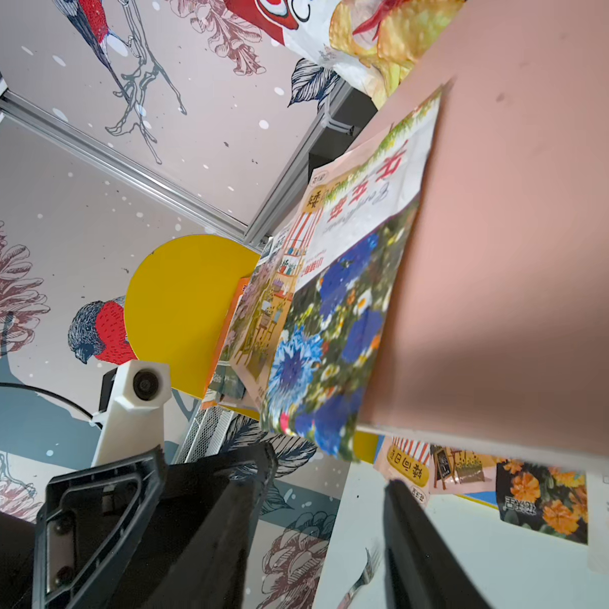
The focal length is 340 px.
the blue-flower seed bag at <330, 336> lateral offset from jaws (centimeters): 0.6 right
fingertip approach offset of the blue-flower seed bag at <330, 336> (centimeters): 5.9
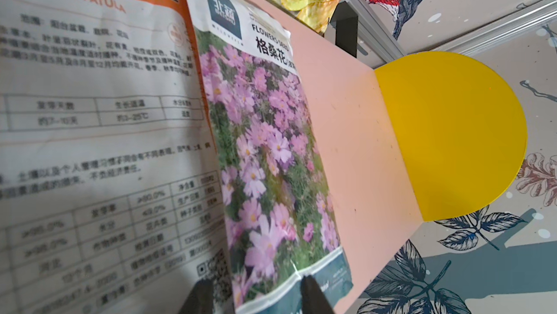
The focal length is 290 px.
the orange-and-white packet at <26, 94> lateral offset from jaws (centimeters): 6.2 left
fingertip approach offset of the orange-and-white packet at <26, 94> (centimeters): 1.1
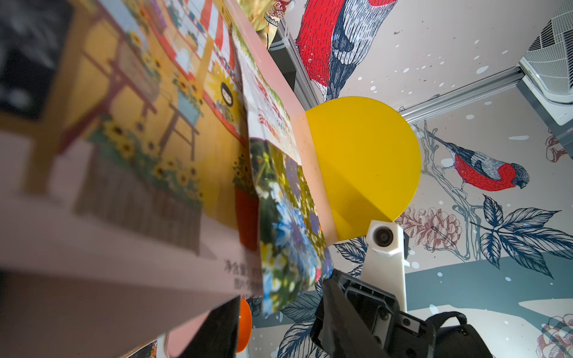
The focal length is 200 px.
the sunflower-stall seed bag at <139, 124> lateral offset from jaws (centimeters): 3.4 left
